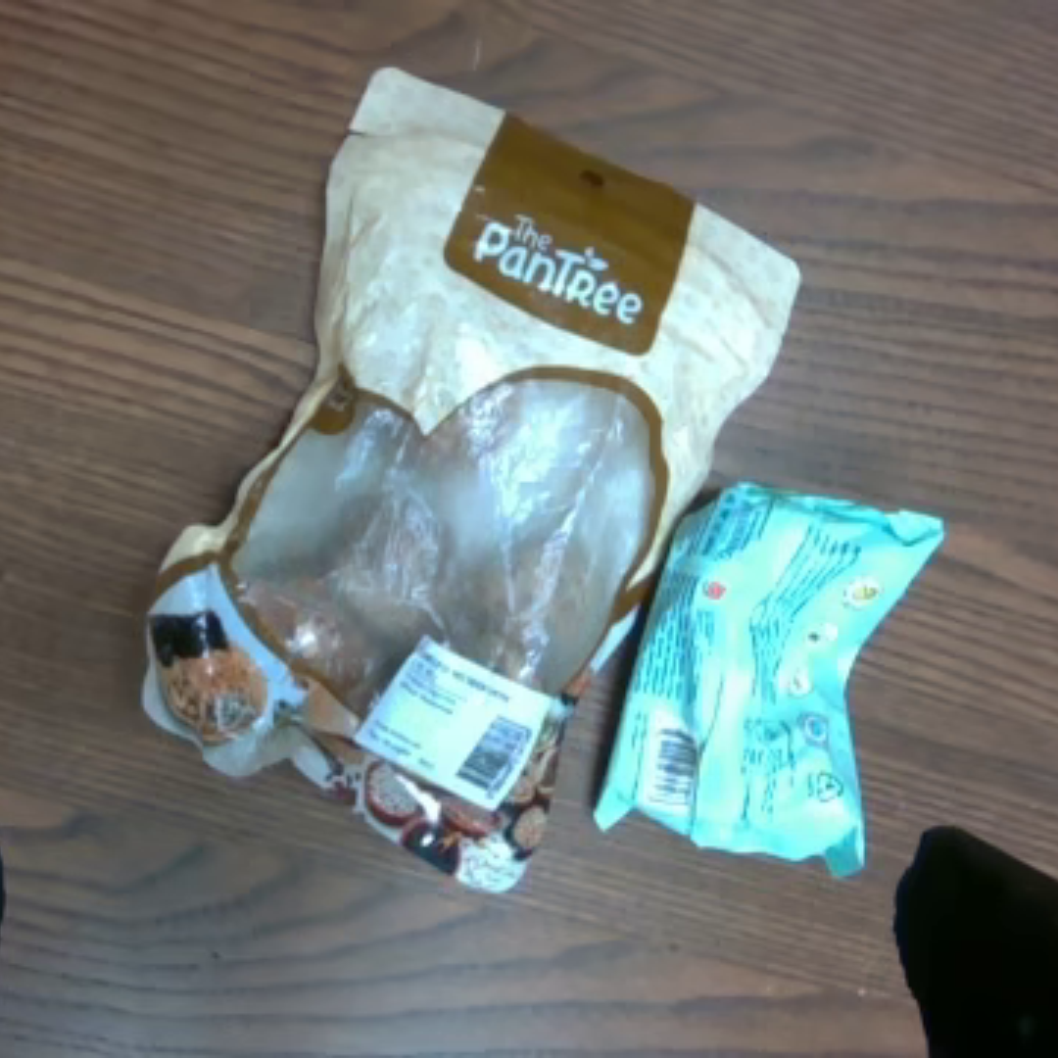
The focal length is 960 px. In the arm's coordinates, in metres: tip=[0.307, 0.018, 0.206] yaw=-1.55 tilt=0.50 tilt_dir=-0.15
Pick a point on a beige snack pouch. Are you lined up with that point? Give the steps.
Beige snack pouch: at (389, 621)
Spot straight below the gripper: (378, 669)
Error right in the picture: about 0.002 m
Error up in the picture: about 0.014 m
Picture right, in the arm's axes = (cos(yaw), sin(yaw)) = (cos(-1.55), sin(-1.55)) = (0.021, -1.000)
Picture up, in the arm's axes = (-sin(yaw), cos(yaw)) = (1.000, 0.021)
Move = error right * picture right + error up * picture up = 0.002 * (0.021, -1.000) + 0.014 * (1.000, 0.021) = (0.014, -0.002) m
New position = tip + move = (0.307, 0.018) + (0.014, -0.002) = (0.321, 0.016) m
Length of the move = sqrt(0.014^2 + (-0.002)^2) = 0.014 m
Lined up (within 0.02 m)? 0.014 < 0.02, so yes
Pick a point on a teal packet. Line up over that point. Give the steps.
Teal packet: at (794, 568)
Spot straight below the gripper: (378, 669)
Error right in the picture: about 0.124 m
Error up in the picture: about 0.029 m
Picture right, in the arm's axes = (cos(yaw), sin(yaw)) = (cos(-1.55), sin(-1.55)) = (0.021, -1.000)
Picture up, in the arm's axes = (-sin(yaw), cos(yaw)) = (1.000, 0.021)
Move = error right * picture right + error up * picture up = 0.124 * (0.021, -1.000) + 0.029 * (1.000, 0.021) = (0.032, -0.123) m
New position = tip + move = (0.307, 0.018) + (0.032, -0.123) = (0.339, -0.105) m
Length of the move = sqrt(0.032^2 + (-0.123)^2) = 0.127 m
Already lined up (within 0.02 m)? 0.127 >= 0.02, so no
